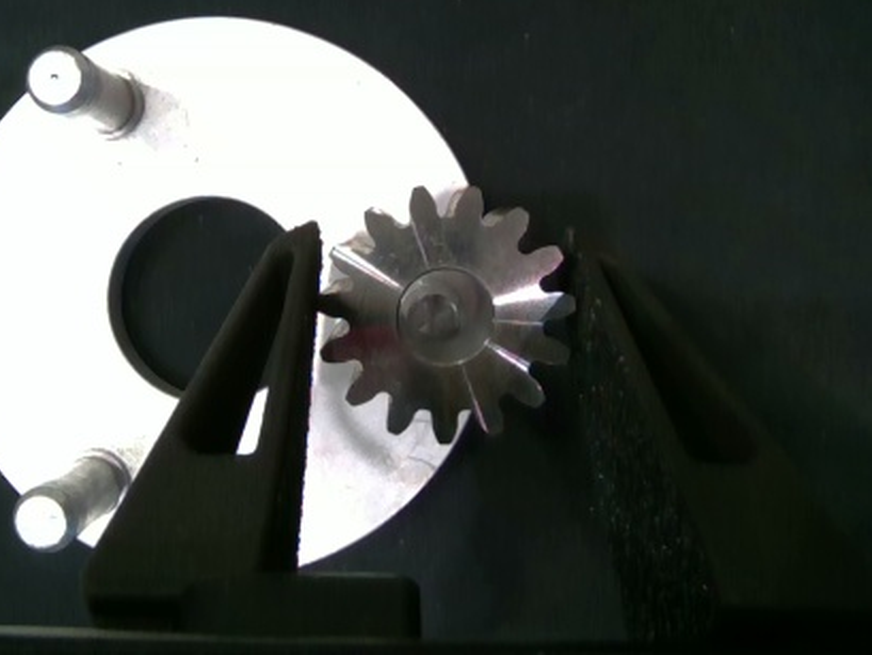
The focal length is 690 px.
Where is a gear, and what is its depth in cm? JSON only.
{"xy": [440, 301], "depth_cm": 12.2}
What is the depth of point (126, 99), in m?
0.16
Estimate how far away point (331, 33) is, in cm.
17.2
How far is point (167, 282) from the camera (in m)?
0.17
